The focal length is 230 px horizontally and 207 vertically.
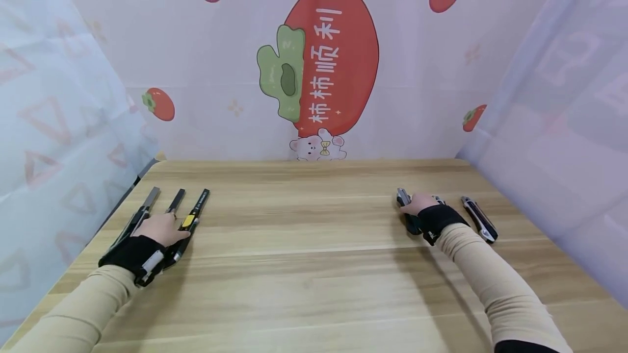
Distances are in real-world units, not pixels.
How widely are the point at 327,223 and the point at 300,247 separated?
96mm

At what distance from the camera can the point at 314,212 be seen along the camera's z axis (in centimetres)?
57.1

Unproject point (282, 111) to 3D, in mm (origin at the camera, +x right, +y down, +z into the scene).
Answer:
(-99, -191, 611)

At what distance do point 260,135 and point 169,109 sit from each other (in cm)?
23.0

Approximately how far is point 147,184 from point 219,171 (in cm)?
17.5

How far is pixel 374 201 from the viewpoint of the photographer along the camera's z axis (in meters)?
0.603

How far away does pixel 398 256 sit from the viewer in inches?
18.73

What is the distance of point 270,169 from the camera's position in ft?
2.302

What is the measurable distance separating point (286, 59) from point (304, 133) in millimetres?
222

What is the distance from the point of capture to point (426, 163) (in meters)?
0.735

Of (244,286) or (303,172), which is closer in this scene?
(244,286)

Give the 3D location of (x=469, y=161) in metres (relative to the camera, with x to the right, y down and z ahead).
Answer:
(0.487, -0.052, 0.749)

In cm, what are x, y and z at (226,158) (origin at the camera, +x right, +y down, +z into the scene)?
(-28.2, -5.9, 69.6)

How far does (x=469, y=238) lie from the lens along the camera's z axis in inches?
14.35

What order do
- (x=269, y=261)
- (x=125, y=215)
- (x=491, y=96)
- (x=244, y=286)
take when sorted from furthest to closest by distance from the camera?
(x=491, y=96)
(x=125, y=215)
(x=269, y=261)
(x=244, y=286)

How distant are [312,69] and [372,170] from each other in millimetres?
351

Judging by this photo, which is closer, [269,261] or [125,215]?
[269,261]

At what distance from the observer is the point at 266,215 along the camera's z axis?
1.823 ft

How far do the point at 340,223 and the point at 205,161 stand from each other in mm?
457

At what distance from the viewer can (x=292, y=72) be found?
1.773 ft

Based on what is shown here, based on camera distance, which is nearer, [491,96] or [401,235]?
[401,235]

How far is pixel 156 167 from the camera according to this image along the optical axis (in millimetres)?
660

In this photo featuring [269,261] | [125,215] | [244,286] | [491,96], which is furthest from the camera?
[491,96]
